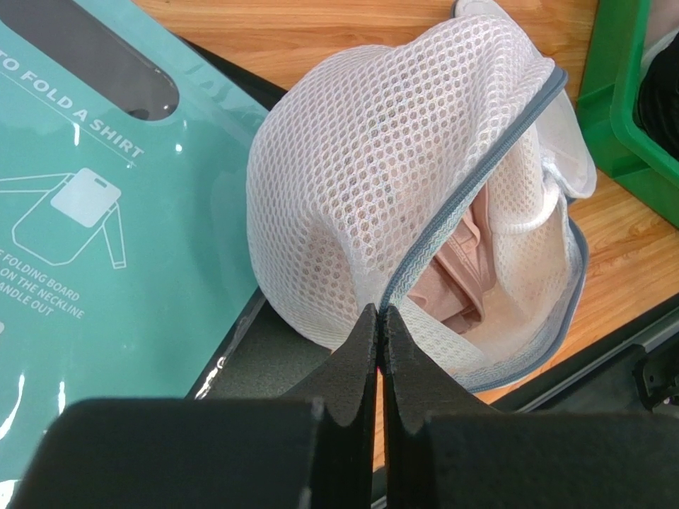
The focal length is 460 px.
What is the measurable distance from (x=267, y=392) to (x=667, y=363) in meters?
0.37

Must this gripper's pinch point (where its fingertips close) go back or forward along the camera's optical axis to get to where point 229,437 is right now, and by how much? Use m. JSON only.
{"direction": "back", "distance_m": 0.116}

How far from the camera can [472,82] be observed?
0.534ft

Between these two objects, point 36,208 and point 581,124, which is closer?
point 36,208

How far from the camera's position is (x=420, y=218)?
15.8cm

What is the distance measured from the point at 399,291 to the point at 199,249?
130mm

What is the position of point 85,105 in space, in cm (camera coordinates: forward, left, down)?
(22.9, 12.0, -7.1)

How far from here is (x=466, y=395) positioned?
0.247ft

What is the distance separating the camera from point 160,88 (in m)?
0.24

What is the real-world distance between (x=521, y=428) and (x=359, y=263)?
0.433 feet

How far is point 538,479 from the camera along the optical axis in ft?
0.09

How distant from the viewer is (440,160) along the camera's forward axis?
0.16 meters

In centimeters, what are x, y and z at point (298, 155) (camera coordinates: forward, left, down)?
(18.3, 1.5, -3.9)

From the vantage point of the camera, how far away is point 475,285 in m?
0.26

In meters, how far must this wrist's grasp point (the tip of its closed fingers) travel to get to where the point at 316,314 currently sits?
0.06

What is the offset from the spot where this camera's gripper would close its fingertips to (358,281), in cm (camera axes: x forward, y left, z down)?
(1.6, 0.7, -1.1)

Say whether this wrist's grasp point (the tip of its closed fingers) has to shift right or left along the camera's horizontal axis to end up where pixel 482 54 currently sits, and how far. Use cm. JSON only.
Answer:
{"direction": "right", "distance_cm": 3.9}

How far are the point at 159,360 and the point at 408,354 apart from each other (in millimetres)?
160

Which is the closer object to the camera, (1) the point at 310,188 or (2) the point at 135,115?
(1) the point at 310,188

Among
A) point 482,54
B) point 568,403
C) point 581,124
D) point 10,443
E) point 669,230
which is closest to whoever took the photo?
point 482,54

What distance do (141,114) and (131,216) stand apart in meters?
0.05

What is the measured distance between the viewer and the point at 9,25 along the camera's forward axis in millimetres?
222

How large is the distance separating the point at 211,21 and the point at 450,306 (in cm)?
21.0

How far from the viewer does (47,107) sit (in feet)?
0.73

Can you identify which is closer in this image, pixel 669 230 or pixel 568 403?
pixel 568 403

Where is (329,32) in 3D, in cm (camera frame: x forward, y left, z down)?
(29.6, 0.6, -14.2)

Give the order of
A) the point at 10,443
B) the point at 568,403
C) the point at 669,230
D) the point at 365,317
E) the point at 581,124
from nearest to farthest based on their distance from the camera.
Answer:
the point at 365,317
the point at 10,443
the point at 568,403
the point at 581,124
the point at 669,230
